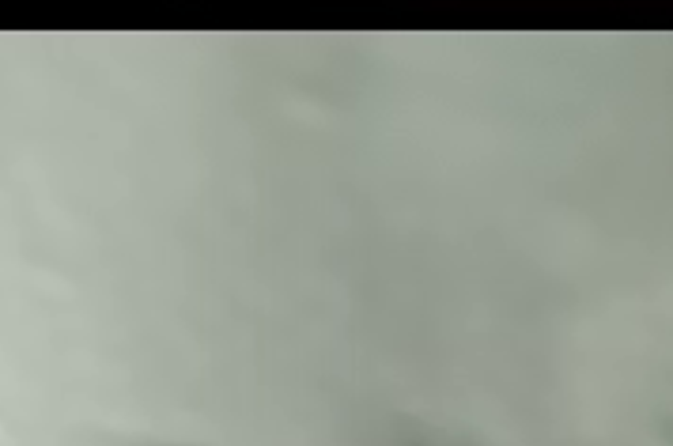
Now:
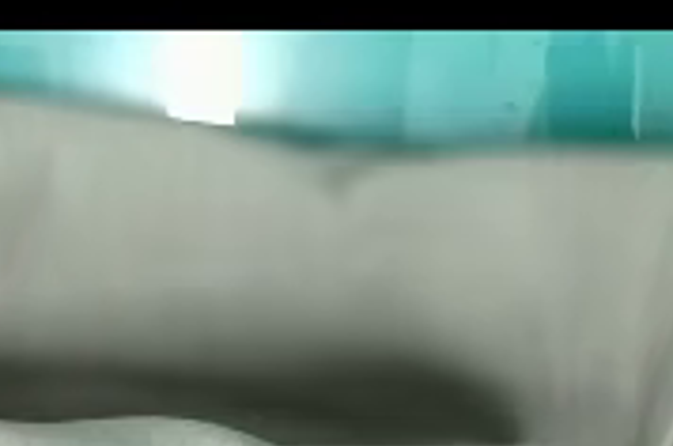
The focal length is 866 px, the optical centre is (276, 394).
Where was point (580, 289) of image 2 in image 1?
out of view
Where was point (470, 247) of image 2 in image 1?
out of view
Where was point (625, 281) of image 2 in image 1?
out of view
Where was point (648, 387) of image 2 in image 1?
out of view
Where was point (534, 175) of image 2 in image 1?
out of view
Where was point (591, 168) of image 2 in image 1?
out of view
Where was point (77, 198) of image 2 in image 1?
out of view
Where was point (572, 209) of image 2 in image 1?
out of view
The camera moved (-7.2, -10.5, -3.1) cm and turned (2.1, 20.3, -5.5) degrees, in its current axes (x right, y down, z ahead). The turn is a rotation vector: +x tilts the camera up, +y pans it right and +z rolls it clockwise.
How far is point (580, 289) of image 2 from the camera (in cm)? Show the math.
Same point in image 1: out of view, so can't triangulate
Depth by eye ≈ 24.0 cm
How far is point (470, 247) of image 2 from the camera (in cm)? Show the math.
Same point in image 1: out of view, so can't triangulate
Depth by eye ≈ 24.1 cm
